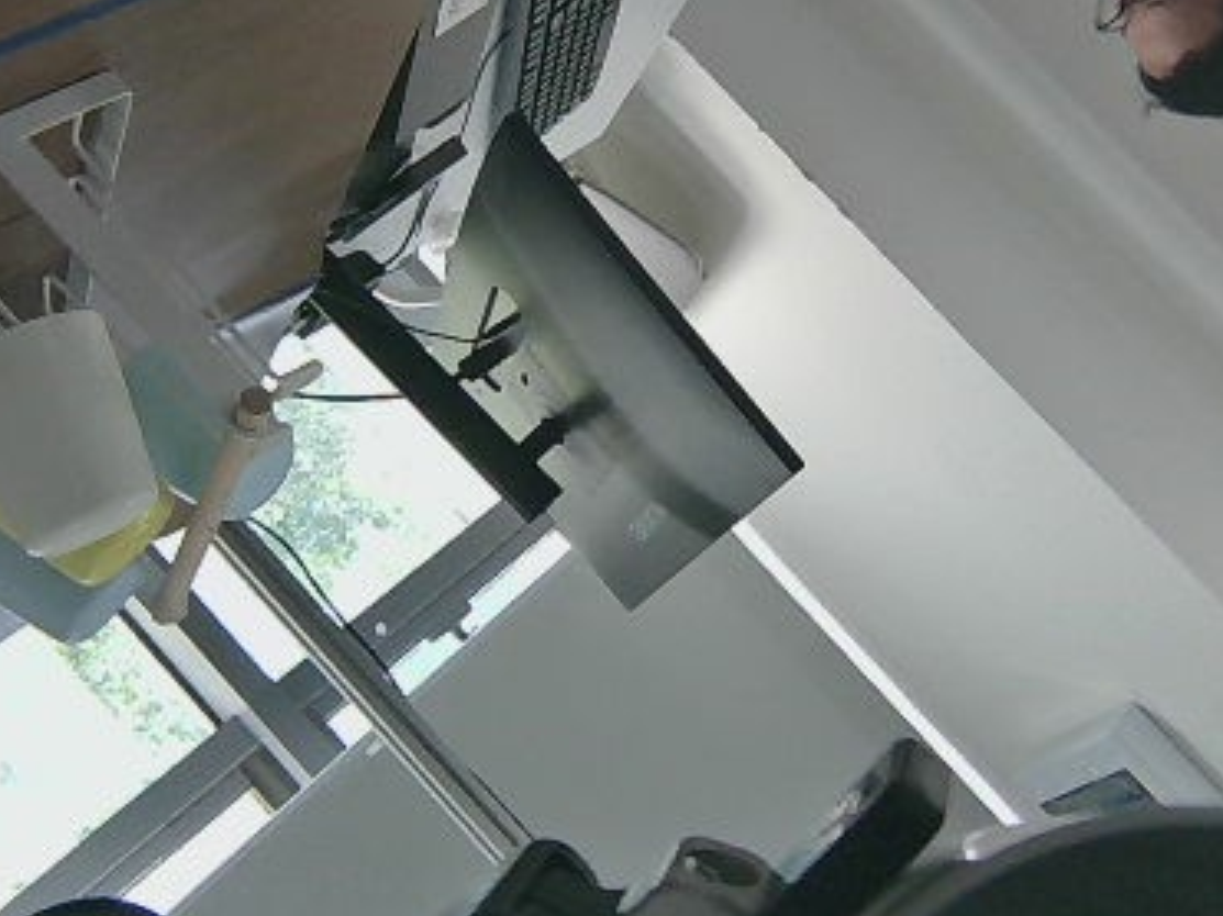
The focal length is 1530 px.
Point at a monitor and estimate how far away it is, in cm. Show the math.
Location: (575, 383)
Edge pixels: (452, 249), (701, 548)
Span in the image = sqrt((701 - 452)^2 + (548 - 249)^2) = 389 px
Real span: about 31.4 cm
Distance from the camera = focal length * real span / span in the image = 1530 * 31.4 / 389 = 123.5 cm
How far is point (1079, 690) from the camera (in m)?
2.612
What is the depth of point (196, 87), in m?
0.763
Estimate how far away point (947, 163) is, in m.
2.517
